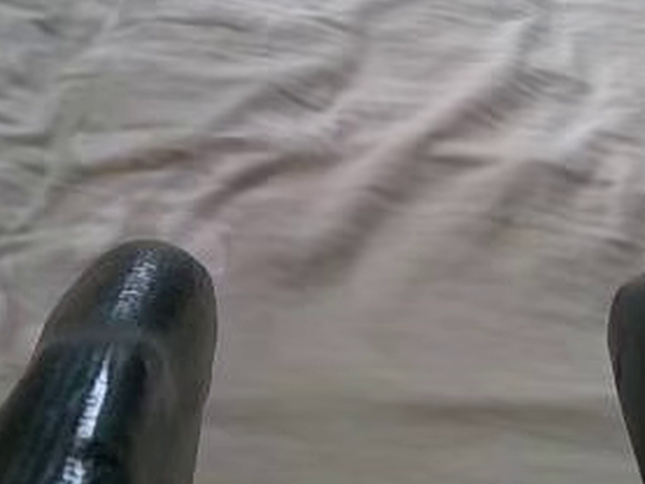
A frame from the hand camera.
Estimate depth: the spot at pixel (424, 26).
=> 563 mm
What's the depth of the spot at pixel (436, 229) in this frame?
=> 431 mm
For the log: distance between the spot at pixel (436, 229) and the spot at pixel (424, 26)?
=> 181 mm
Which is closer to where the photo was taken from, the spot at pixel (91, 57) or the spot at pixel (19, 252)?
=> the spot at pixel (19, 252)
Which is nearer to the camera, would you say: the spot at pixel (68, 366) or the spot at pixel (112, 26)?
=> the spot at pixel (68, 366)
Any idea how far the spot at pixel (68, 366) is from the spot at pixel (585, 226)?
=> 402 mm
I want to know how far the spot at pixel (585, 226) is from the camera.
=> 447 mm
